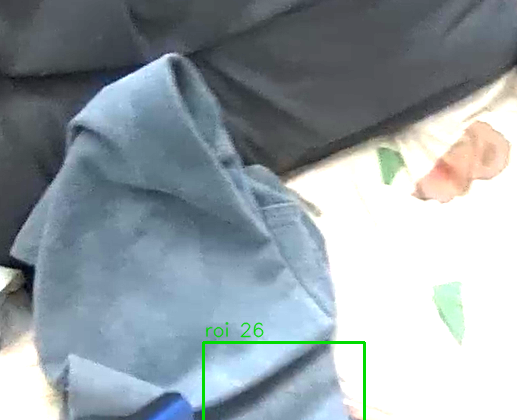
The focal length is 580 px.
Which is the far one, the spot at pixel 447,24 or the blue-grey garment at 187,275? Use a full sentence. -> In terms of distance to the camera, between the spot at pixel 447,24 and the blue-grey garment at 187,275 the larger belongs to the spot at pixel 447,24.
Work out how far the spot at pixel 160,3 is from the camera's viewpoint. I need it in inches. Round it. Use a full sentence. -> The camera sees the spot at pixel 160,3 at a depth of 19 inches.
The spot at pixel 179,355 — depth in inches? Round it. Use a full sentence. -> The scene depth at the spot at pixel 179,355 is 18 inches.
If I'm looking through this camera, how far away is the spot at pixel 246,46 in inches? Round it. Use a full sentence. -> The camera is separated from the spot at pixel 246,46 by 22 inches.
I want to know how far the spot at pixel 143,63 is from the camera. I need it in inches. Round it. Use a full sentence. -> The range from the camera to the spot at pixel 143,63 is 21 inches.
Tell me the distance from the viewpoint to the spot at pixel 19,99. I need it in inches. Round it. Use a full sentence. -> The camera is separated from the spot at pixel 19,99 by 19 inches.
